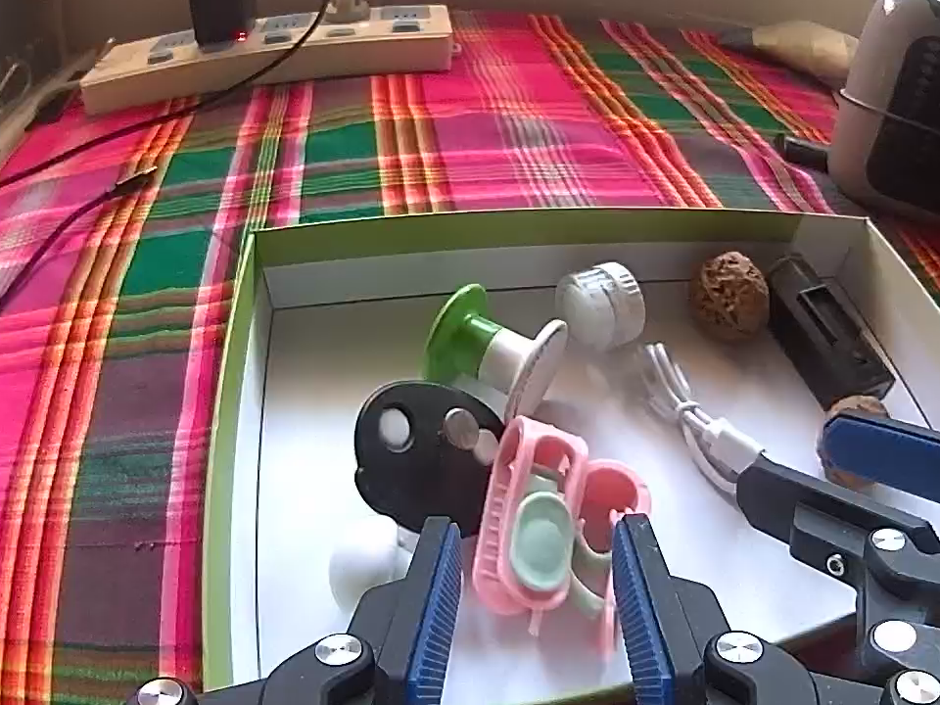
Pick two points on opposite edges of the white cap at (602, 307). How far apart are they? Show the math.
Real size ≈ 2.6 cm
Edges: (589, 268), (615, 347)
Size in the image = √((615 − 589)² + (347 − 268)²) = 83 px
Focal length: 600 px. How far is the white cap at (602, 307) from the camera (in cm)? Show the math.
Distance = focal length × real size / size in the image = 600 × 2.6 / 83 = 18.8 cm
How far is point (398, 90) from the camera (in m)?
0.315
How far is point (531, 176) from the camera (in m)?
0.269
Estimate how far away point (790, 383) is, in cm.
20.3
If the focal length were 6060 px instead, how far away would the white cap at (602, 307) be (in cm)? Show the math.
Distance = focal length × real size / size in the image = 6060 × 2.6 / 83 = 189.8 cm
